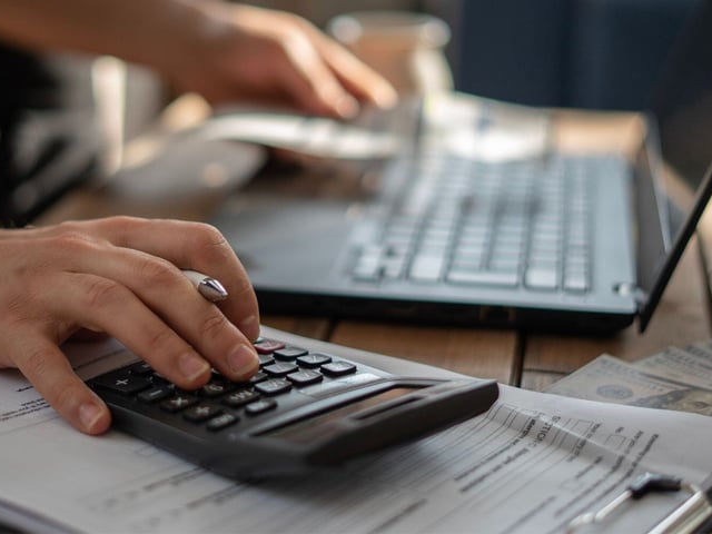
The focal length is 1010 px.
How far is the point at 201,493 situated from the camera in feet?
1.49

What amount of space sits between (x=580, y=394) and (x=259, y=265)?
28cm

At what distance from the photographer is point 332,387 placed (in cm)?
51

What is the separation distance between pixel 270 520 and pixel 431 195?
57 centimetres

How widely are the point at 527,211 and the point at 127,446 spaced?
53 cm

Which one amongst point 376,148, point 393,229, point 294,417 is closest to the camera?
point 294,417

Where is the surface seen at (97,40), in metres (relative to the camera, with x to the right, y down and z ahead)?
(-0.32, -0.28, 1.24)

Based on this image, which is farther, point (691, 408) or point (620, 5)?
point (620, 5)

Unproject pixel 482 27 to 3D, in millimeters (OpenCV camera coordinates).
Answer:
(328, -624, 2632)

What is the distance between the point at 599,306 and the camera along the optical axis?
2.28ft

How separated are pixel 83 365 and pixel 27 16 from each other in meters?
0.78

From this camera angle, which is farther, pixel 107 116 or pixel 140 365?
pixel 107 116

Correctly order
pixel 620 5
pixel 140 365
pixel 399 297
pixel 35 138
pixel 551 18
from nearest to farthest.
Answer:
pixel 140 365 → pixel 399 297 → pixel 35 138 → pixel 620 5 → pixel 551 18

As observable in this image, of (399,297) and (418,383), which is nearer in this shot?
(418,383)

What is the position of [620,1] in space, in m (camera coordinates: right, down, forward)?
(0.58, -0.58, 2.22)

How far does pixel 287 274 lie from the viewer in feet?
2.48

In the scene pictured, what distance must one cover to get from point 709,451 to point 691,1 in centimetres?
181

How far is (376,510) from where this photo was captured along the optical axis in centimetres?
46

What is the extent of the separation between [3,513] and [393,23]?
3.27ft

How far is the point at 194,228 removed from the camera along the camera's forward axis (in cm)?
60

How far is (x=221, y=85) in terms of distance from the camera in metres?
1.24

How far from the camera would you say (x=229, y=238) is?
833 millimetres

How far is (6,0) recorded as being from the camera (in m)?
1.22
